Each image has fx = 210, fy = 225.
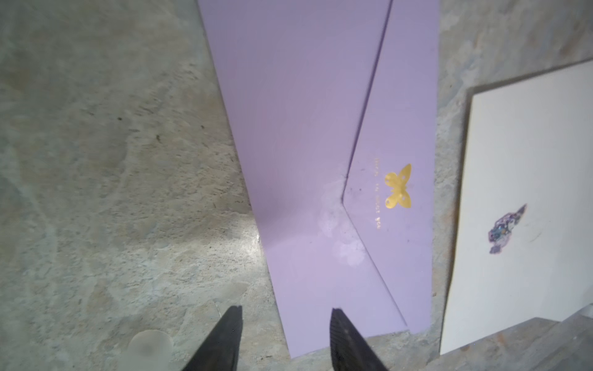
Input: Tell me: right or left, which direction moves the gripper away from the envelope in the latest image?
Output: Left
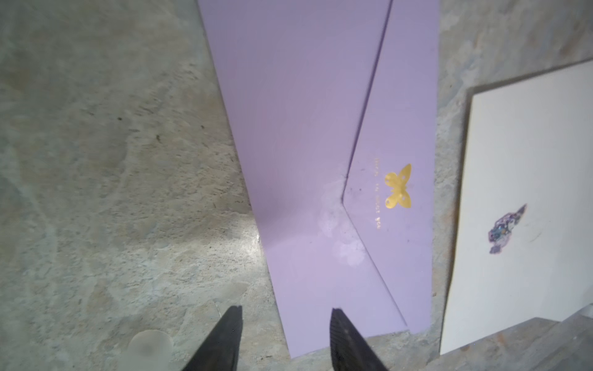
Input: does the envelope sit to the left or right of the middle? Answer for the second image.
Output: Right
